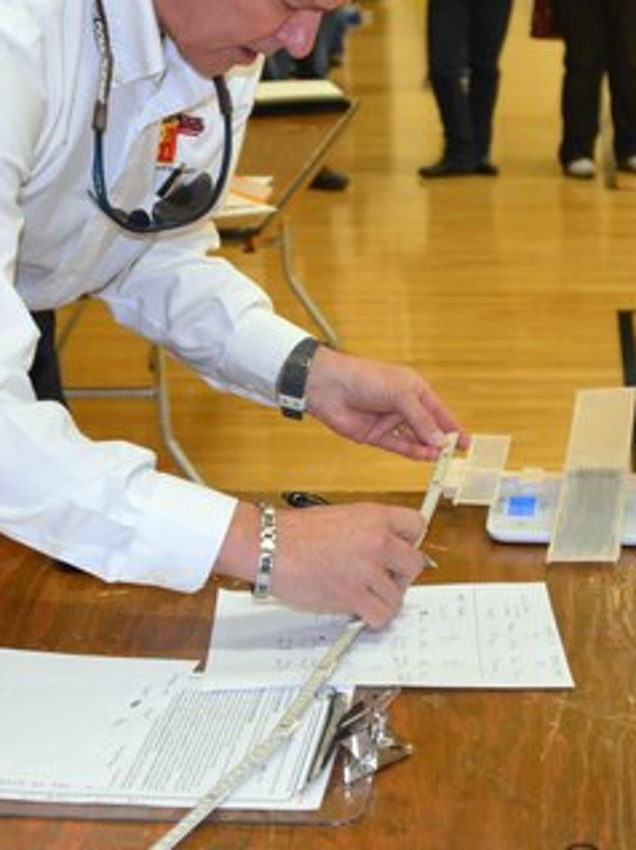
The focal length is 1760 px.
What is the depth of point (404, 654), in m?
1.406
